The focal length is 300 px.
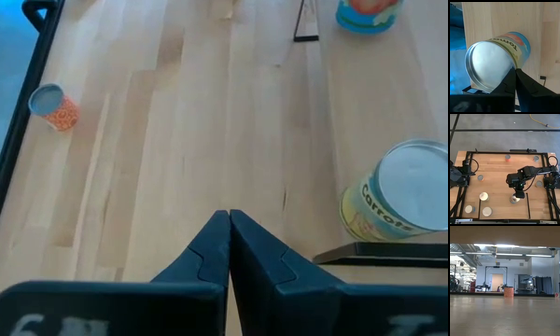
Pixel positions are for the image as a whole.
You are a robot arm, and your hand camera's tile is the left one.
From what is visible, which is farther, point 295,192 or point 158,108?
point 158,108

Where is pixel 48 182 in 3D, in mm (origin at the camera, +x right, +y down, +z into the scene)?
(-311, 25, 507)

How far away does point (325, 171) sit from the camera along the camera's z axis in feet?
1.60

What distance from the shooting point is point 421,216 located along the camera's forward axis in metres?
0.22

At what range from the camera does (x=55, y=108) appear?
19.45 inches

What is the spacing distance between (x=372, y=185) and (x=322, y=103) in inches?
12.49

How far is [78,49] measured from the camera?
1.988 ft

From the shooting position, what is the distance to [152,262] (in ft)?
1.49

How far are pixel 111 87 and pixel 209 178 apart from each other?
0.27 m

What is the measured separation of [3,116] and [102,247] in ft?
5.41

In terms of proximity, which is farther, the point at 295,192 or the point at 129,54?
the point at 129,54

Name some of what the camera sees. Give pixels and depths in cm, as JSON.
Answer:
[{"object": "yellow-labelled can", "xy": [415, 190], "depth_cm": 22.8}]

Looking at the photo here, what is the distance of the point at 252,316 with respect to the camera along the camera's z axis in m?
0.07

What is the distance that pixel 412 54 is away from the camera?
377 millimetres

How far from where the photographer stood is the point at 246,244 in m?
0.08

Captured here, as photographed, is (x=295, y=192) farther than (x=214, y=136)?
No

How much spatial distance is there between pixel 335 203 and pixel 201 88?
0.991 feet

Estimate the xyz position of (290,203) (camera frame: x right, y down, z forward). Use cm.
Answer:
(10.1, 5.5, 47.3)
